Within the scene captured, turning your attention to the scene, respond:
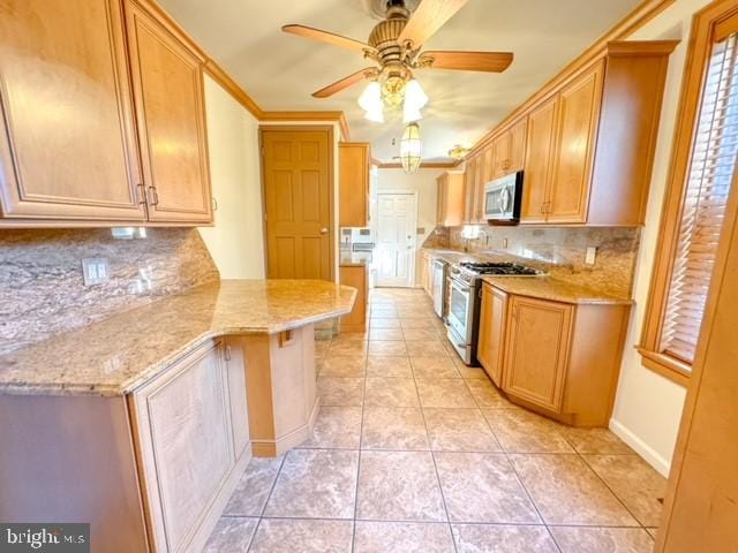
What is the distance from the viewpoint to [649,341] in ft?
5.68

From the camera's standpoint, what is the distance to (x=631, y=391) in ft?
6.13

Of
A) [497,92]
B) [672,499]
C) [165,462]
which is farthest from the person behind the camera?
[497,92]

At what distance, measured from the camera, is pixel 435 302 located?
452 cm

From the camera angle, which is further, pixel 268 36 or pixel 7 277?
pixel 268 36

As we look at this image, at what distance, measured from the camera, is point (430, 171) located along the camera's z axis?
19.1ft

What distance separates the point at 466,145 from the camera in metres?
4.17

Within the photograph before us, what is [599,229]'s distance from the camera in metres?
2.15

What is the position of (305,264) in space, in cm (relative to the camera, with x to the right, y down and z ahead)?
(-74, -14, 349)

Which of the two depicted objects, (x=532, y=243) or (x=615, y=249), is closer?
(x=615, y=249)

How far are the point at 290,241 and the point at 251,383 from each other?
6.73 ft

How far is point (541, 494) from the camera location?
1545mm

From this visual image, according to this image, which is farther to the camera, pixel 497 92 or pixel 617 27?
pixel 497 92

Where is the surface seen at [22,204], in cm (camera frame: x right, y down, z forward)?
(-96, -20, 83)

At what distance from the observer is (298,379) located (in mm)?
1823

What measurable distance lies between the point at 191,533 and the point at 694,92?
3026mm

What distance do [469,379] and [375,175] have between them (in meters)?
4.33

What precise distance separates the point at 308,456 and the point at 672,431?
200 cm

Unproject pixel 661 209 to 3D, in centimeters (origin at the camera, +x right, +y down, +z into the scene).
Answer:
(162, -37, 167)

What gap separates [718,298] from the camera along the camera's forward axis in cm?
72

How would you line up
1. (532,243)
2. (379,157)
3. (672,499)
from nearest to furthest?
(672,499) < (532,243) < (379,157)

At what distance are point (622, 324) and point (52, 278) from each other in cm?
296

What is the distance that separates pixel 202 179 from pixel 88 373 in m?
1.16
